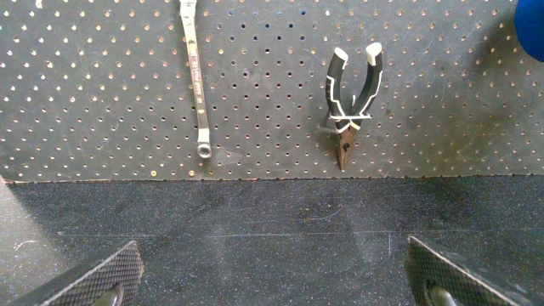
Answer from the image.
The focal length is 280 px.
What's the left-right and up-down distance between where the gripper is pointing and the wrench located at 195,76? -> 9.6 cm left, 1.3 cm up
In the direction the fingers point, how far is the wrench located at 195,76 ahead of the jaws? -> 24.0 cm
